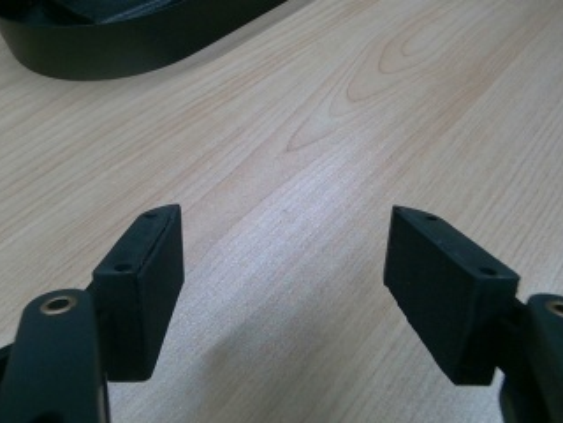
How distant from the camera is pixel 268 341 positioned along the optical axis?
119 millimetres

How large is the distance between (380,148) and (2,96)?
0.660ft

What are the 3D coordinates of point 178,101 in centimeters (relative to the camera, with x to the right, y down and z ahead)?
(-5.3, -5.6, 19.1)

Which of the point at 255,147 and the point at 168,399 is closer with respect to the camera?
the point at 168,399

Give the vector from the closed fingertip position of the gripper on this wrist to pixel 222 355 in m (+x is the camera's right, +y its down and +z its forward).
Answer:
(-0.018, 0.038, 0.003)

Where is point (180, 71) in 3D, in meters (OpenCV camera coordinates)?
(-0.056, -0.078, 0.207)

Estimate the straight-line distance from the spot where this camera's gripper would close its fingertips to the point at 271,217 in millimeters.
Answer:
35

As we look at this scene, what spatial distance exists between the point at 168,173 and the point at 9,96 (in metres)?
0.116

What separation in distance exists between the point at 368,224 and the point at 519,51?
14.9cm

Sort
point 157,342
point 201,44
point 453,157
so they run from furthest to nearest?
point 201,44
point 453,157
point 157,342

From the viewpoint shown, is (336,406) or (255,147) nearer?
(336,406)

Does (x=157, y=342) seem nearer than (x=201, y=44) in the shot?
Yes

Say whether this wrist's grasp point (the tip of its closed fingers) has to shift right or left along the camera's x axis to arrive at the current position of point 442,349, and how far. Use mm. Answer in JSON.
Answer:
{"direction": "right", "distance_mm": 32}

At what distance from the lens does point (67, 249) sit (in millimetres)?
138

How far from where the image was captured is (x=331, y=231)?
0.473 feet

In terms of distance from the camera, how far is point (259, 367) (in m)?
0.114

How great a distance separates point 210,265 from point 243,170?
47 mm

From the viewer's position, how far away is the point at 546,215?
0.150 meters

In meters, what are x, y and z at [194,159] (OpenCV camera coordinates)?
(-0.039, -0.023, 0.167)

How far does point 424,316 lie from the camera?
85 mm

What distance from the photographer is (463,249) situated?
79mm

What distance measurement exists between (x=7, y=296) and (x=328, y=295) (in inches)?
4.40

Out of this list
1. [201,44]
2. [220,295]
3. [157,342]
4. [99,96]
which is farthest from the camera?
[201,44]

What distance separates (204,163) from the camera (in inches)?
6.50

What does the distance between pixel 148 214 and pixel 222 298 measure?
0.156 feet

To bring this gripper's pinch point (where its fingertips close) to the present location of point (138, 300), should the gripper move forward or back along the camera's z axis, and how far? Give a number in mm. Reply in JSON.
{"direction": "back", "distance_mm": 46}

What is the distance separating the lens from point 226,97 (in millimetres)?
193
